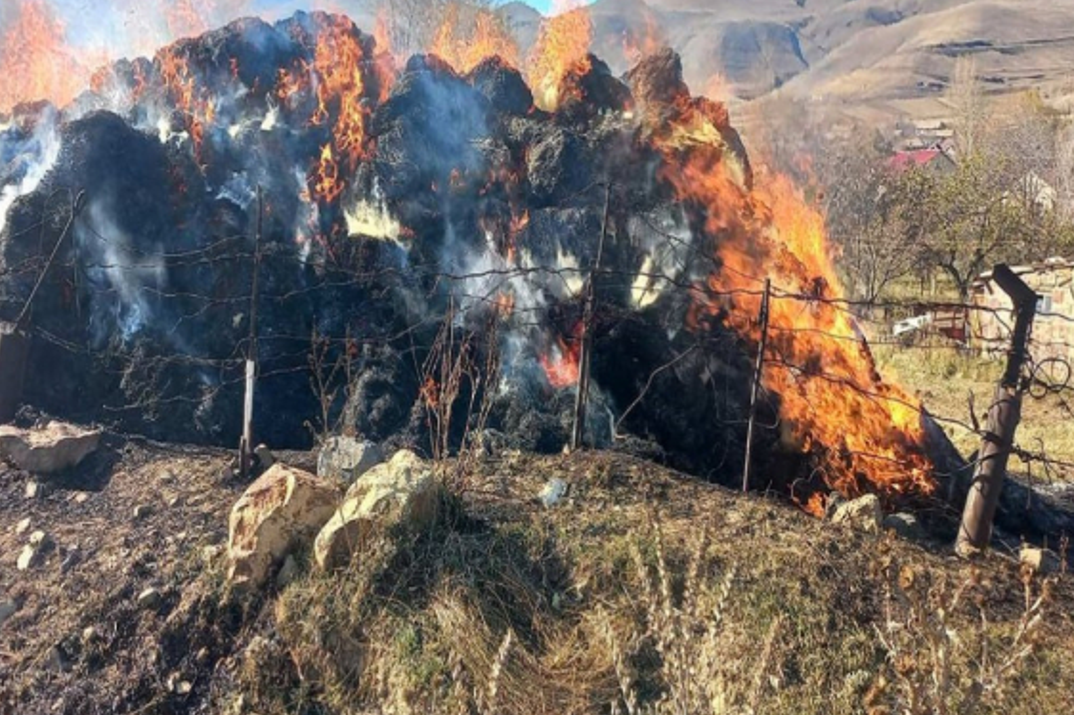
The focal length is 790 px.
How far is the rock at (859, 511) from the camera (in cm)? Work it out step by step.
Endpoints: (830, 515), (883, 515)
Real size ≈ 38.4 cm
Size in pixels = 883 − 830 = 53 px
Depth = focal length × real size / size in pixels = 790 × 38.4 / 53 = 572.4 cm
